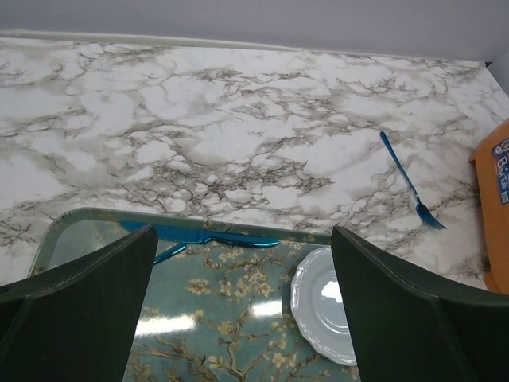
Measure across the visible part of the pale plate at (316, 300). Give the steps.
Actual size ≈ 12.3 cm
Opposite edges: (305, 257), (329, 358)
Size in pixels = sqrt((329 - 305)^2 + (358 - 257)^2) = 104 px
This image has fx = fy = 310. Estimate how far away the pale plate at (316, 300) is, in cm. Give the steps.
Depth = focal length * actual size / size in pixels = 310 * 12.3 / 104 = 36.7 cm
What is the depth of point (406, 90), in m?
0.687
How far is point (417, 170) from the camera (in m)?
0.577
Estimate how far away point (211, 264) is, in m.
0.410
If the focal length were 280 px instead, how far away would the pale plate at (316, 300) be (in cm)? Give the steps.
Depth = focal length * actual size / size in pixels = 280 * 12.3 / 104 = 33.1 cm
